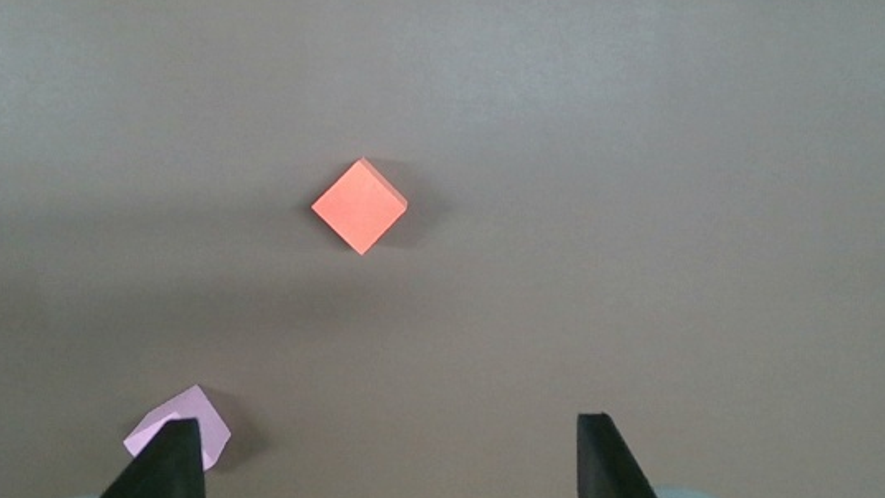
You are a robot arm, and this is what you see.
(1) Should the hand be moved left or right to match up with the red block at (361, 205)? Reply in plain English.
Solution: To bring the tool in line with the red block at (361, 205), nudge it left.
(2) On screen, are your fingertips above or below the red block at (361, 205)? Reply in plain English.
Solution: In the image, the fingertips are below the red block at (361, 205).
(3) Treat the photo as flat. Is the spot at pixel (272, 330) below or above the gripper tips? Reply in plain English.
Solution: The spot at pixel (272, 330) appears above the gripper tips in the photo.
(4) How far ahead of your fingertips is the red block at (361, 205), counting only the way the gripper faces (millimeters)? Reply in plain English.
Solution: In the gripper's forward direction, the gap from the tips to the red block at (361, 205) measures 414 millimeters.
